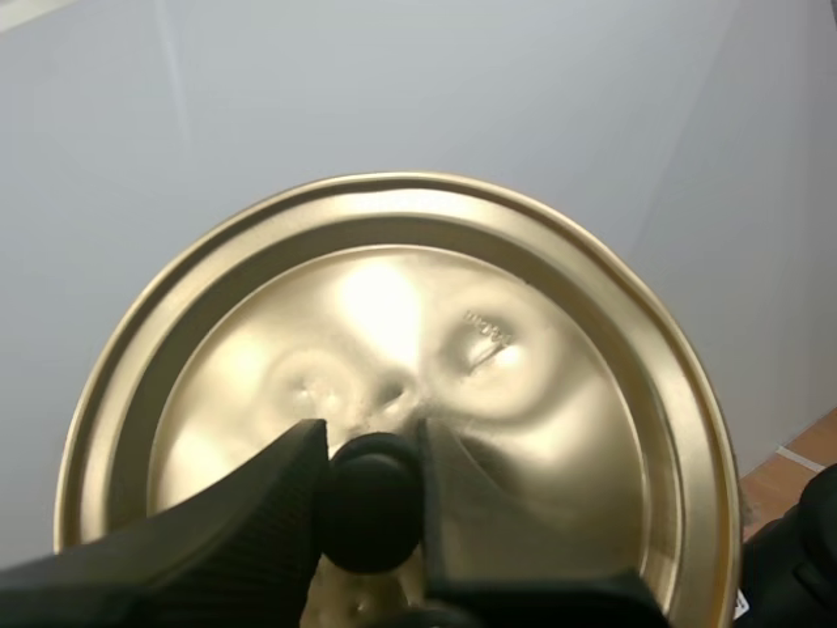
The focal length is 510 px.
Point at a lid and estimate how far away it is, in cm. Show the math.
Location: (370, 301)
Endpoints: (109, 344), (721, 420)
Size in the image = sqrt((721 - 109)**2 + (420 - 344)**2) = 617 px
Real size ~ 16.1 cm
Depth = focal length * real size / size in the image = 510 * 16.1 / 617 = 13.3 cm
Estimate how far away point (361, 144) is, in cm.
43.3
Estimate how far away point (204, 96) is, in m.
0.389
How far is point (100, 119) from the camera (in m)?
0.372
